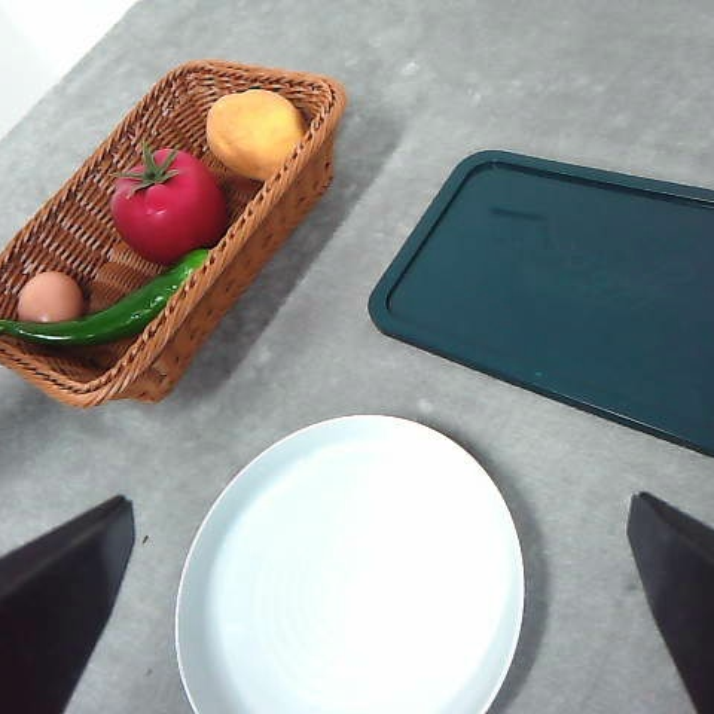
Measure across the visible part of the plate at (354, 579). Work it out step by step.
True size ≈ 18.2 cm
Edge pixels: (187, 563), (523, 566)
Size in pixels = √((523 − 187)² + (566 − 563)²) = 336 px
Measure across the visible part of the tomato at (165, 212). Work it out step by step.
True size ≈ 7.6 cm
Edge pixels: (135, 249), (205, 166)
Size in pixels = √((205 − 135)² + (249 − 166)²) = 109 px
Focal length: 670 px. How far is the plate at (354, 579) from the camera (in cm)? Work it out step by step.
Depth = focal length × true size ÷ size in pixels = 670 × 18.2 ÷ 336 = 36.3 cm
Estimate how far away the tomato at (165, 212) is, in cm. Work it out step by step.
Depth = focal length × true size ÷ size in pixels = 670 × 7.6 ÷ 109 = 46.7 cm
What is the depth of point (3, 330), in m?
0.464
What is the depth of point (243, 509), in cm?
38.6
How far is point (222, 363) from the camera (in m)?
0.463
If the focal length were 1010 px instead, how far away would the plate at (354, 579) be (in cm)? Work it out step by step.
Depth = focal length × true size ÷ size in pixels = 1010 × 18.2 ÷ 336 = 54.7 cm
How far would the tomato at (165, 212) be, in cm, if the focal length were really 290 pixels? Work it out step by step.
Depth = focal length × true size ÷ size in pixels = 290 × 7.6 ÷ 109 = 20.2 cm
